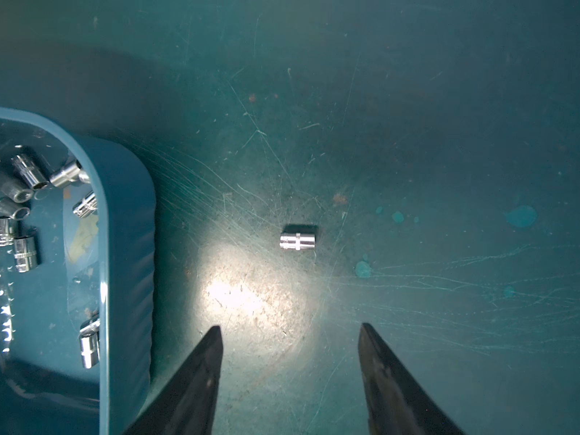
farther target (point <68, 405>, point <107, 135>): point <68, 405>
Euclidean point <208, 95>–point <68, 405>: 11 inches
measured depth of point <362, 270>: 8 inches
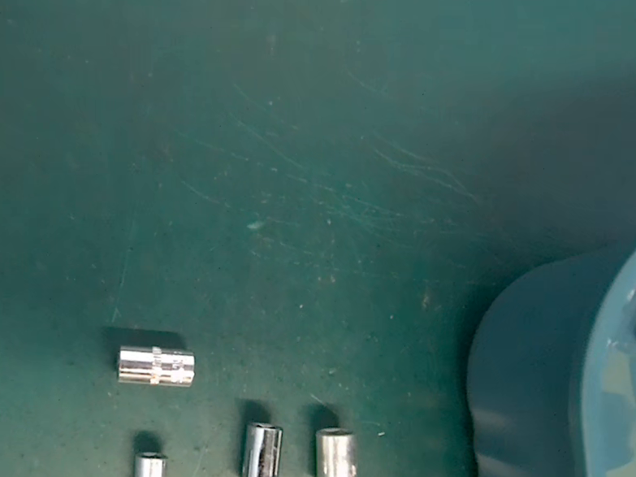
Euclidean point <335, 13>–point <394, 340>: 4 inches
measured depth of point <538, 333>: 7 inches
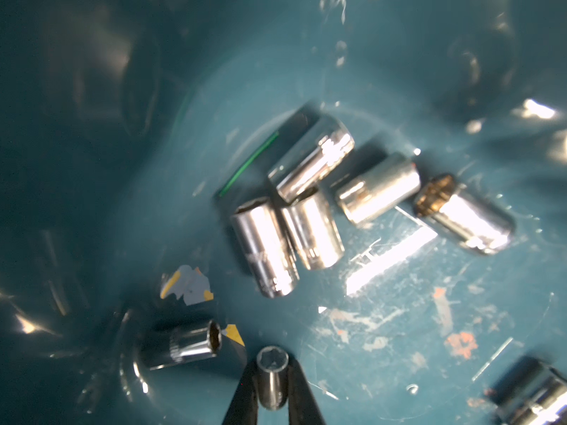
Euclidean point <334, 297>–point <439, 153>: 2 inches
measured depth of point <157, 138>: 3 inches
